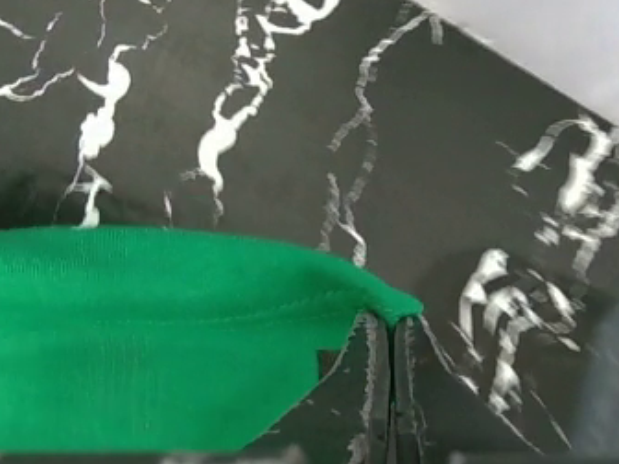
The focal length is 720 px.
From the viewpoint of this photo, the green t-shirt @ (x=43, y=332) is 8 inches away.
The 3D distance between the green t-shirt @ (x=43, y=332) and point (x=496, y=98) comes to 7 inches.
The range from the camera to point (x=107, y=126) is 8 inches.
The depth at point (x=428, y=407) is 4 inches.
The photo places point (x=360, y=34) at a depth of 10 inches.
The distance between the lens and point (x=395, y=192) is 10 inches.
